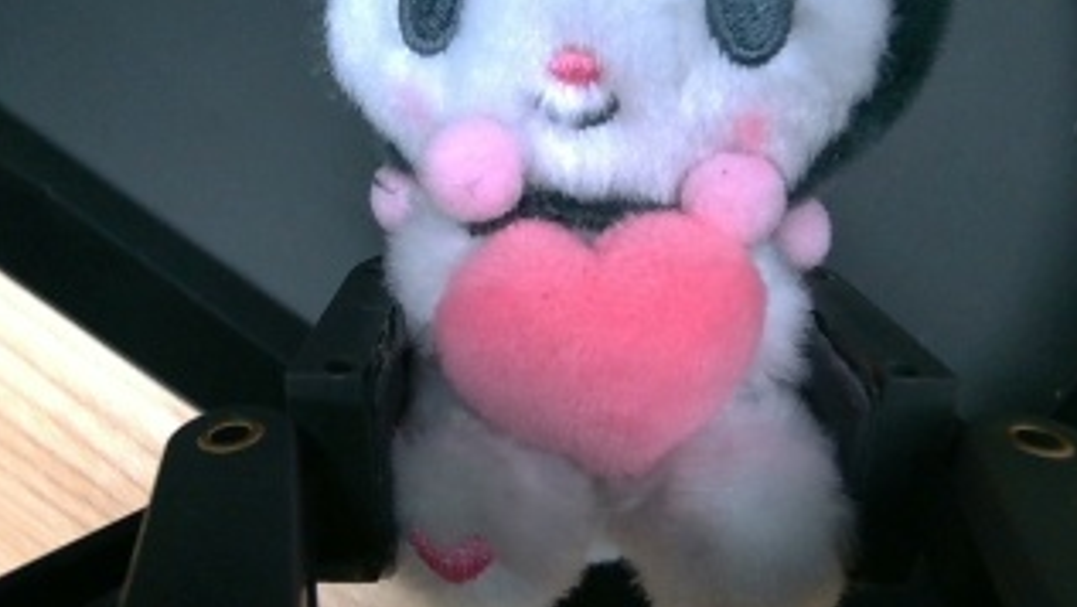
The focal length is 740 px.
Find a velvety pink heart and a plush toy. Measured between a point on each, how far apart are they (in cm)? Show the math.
Velvety pink heart: pixel (594, 335), depth ≈ 6.5 cm
Plush toy: pixel (632, 42), depth ≈ 6.4 cm
Gap in the image plane ≈ 2.6 cm
Depth gap = 6.5 - 6.4 = 0.1 cm
Straight-line distance = √(gap in the image plane² + depth gap²) = √(2.6² + 0.1²) = 2.6 cm
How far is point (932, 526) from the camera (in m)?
0.071
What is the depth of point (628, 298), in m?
0.066
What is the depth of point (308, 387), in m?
0.071
